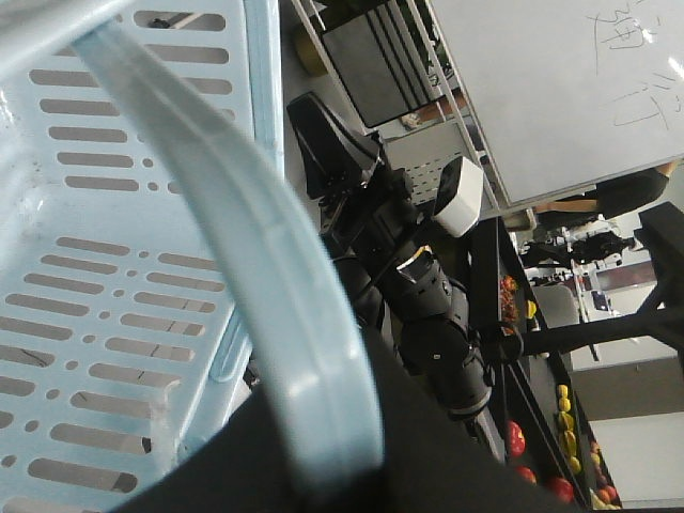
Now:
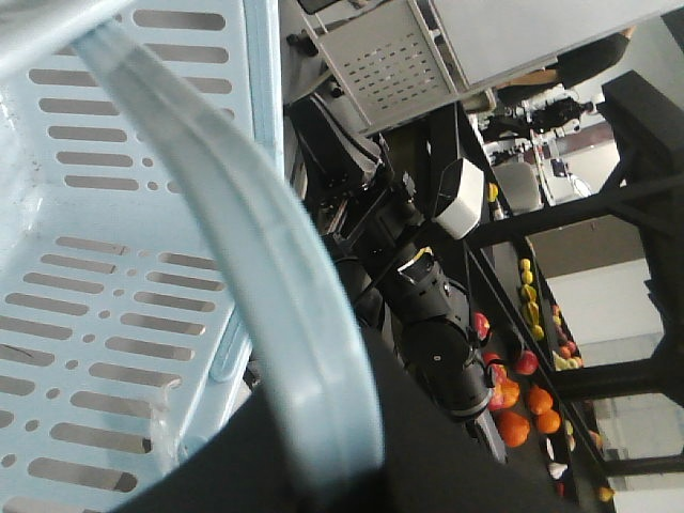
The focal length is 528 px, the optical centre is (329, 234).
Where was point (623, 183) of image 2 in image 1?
[661, 306]
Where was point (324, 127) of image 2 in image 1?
moved
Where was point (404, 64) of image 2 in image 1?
hidden
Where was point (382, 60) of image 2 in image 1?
[429, 174]
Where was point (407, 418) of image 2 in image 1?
on the gripper
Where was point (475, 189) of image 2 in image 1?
moved
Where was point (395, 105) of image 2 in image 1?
hidden
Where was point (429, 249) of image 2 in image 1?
moved
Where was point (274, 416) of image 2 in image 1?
on the gripper
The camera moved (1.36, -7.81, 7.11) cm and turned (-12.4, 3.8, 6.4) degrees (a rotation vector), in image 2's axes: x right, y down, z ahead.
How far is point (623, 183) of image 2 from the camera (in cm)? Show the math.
Match in image 1: (661, 306)
Lens distortion: small
With the camera's turn undone = (661, 306) rotated by (12.4, -3.8, -6.4) degrees = (614, 157)
Parallax in y = 157 − 183 = -26 px
Pixels from centre = 157 − 234 = -77 px
Depth = (focal length × move down − pixels from centre × move ahead) ÷ parallax = (528 × (-7.81) − (-77) × 7.11) ÷ (-26) = (-4123.68 − (-547.47)) ÷ (-26) = -3576.21 ÷ (-26) = 137.5 cm
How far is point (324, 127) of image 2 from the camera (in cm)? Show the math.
Match in image 1: it moved, so can't triangulate
Depth ≈ 38.3 cm
